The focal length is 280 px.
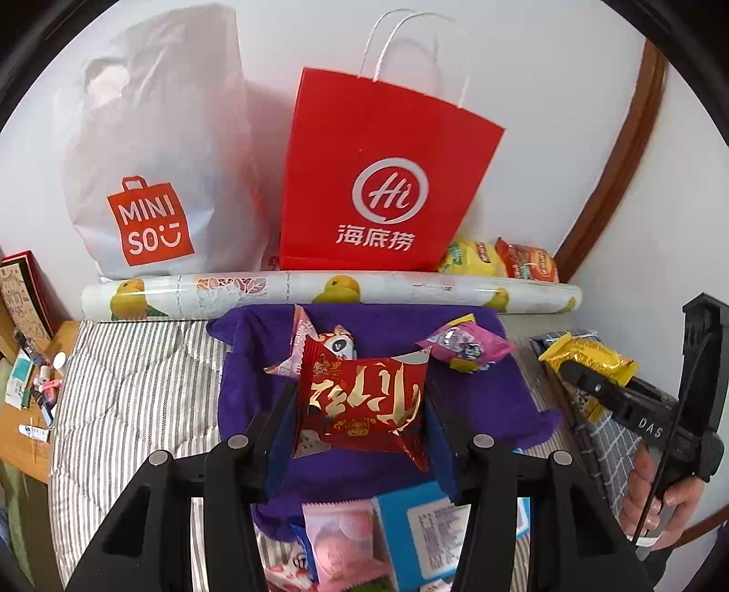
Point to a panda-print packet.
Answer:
[337,344]

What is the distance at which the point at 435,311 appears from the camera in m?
0.36

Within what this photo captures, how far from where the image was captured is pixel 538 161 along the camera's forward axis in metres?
0.40

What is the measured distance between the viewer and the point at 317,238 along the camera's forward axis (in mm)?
319

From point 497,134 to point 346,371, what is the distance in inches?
12.06

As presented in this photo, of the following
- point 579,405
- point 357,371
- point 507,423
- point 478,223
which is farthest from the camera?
point 478,223

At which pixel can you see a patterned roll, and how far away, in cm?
(319, 293), 30.2 cm

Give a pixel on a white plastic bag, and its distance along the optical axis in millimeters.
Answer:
[155, 150], 155 millimeters

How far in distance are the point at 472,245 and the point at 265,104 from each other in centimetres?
39.8

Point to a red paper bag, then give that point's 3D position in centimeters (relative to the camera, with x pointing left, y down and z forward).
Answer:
(378,181), at (-2.0, -14.1, 27.0)

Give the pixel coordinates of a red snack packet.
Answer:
(365,401)

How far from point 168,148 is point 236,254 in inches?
5.96

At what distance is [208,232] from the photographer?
242mm

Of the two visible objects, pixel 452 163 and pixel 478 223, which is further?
pixel 478 223

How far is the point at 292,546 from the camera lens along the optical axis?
0.571 ft

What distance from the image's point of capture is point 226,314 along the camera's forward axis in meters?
0.28

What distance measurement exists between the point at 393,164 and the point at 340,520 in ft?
1.04

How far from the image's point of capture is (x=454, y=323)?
365 mm

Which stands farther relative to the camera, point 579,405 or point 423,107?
point 579,405

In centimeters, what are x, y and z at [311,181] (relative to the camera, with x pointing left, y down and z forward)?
(4.9, -13.7, 25.7)

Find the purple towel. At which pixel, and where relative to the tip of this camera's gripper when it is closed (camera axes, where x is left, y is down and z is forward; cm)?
[246, 401], offset (9.8, 3.9, 9.1)

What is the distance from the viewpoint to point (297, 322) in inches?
10.71

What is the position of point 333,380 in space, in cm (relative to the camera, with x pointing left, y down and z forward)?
(1.0, 2.5, 10.5)
